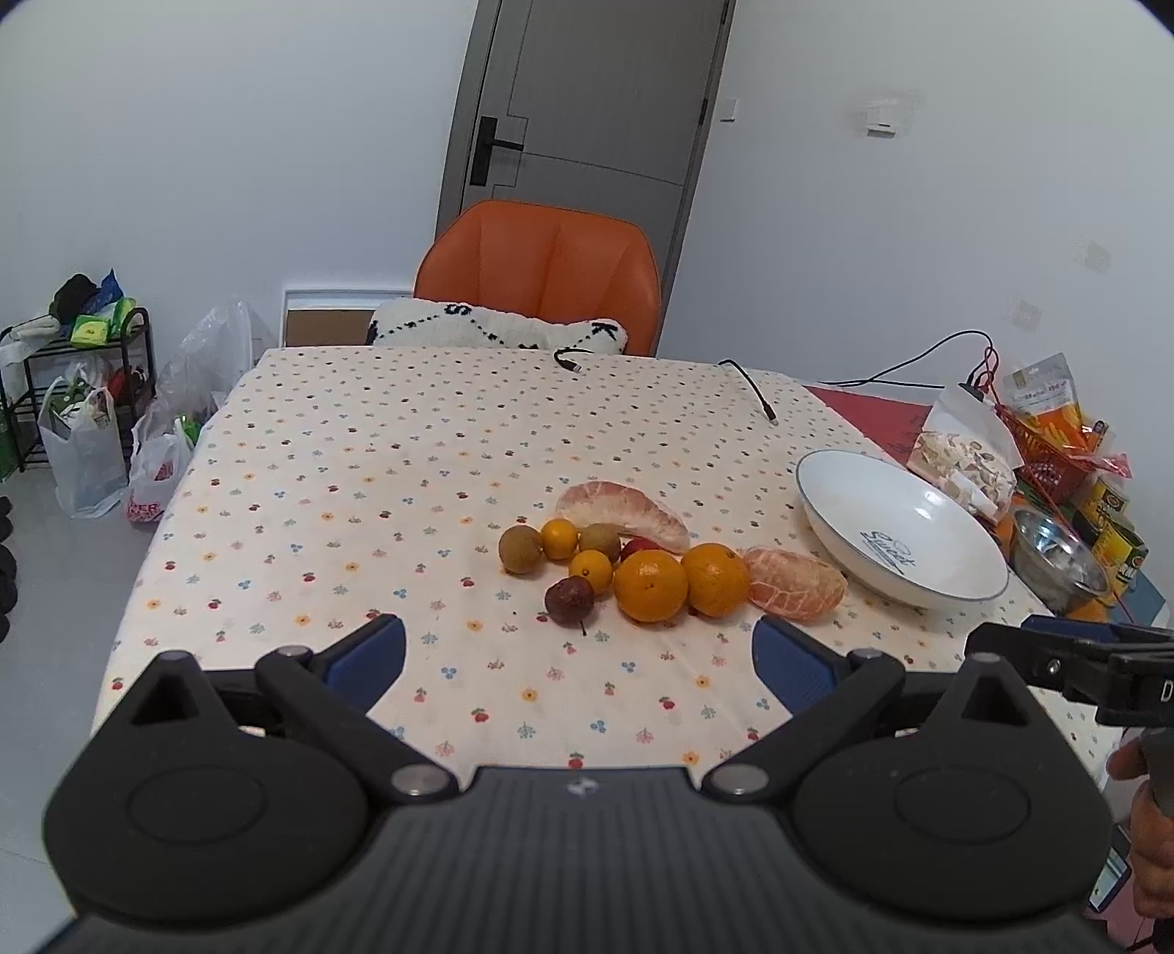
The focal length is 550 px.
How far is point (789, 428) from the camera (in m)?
0.59
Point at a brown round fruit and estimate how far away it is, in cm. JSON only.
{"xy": [519, 548], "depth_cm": 29.5}
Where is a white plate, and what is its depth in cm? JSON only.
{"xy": [890, 528], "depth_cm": 42.1}
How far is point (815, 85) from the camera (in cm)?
111.3
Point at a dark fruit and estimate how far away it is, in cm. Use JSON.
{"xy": [572, 597], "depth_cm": 27.1}
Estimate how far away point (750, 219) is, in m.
1.48
